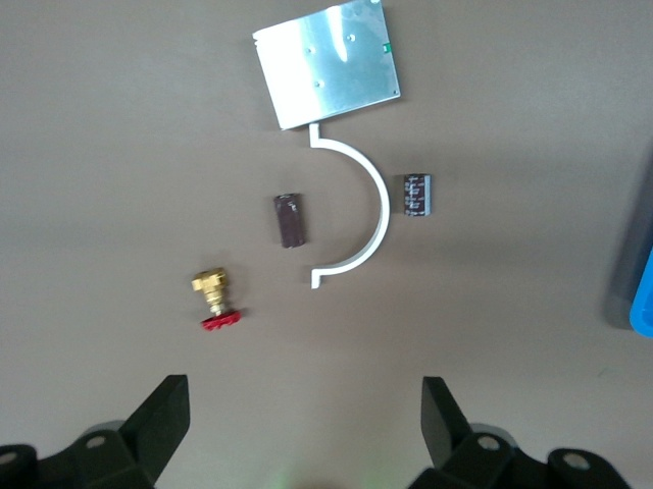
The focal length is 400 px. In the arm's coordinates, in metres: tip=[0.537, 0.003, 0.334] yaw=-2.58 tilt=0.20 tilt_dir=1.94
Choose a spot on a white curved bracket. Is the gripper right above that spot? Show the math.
White curved bracket: at (352, 262)
Spot straight below the gripper: (331, 221)
Error right in the picture ≈ 0.026 m
Error up in the picture ≈ -0.046 m
Picture right, in the arm's axes = (cos(yaw), sin(yaw)) = (cos(-2.58), sin(-2.58)) = (-0.846, -0.533)
Picture up, in the arm's axes = (-sin(yaw), cos(yaw)) = (0.533, -0.846)
Move = error right × picture right + error up × picture up = 0.026 × (-0.846, -0.533) + (-0.046) × (0.533, -0.846) = (-0.047, 0.025) m
New position = tip + move = (0.537, 0.003) + (-0.047, 0.025) = (0.490, 0.028) m
Distance to move = √((-0.047)² + 0.025²) = 0.053 m
Lined up (within 0.02 m)? 0.053 ≥ 0.02, so no
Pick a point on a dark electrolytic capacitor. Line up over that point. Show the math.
Dark electrolytic capacitor: at (287, 204)
Spot straight below the gripper: (331, 221)
Error right in the picture ≈ -0.050 m
Error up in the picture ≈ 0.027 m
Picture right, in the arm's axes = (cos(yaw), sin(yaw)) = (cos(-2.58), sin(-2.58)) = (-0.846, -0.533)
Picture up, in the arm's axes = (-sin(yaw), cos(yaw)) = (0.533, -0.846)
Move = error right × picture right + error up × picture up = -0.050 × (-0.846, -0.533) + 0.027 × (0.533, -0.846) = (0.057, 0.004) m
New position = tip + move = (0.537, 0.003) + (0.057, 0.004) = (0.594, 0.007) m
Distance to move = √(0.057² + 0.004²) = 0.057 m
Lined up already (within 0.02 m)? 0.057 ≥ 0.02, so no
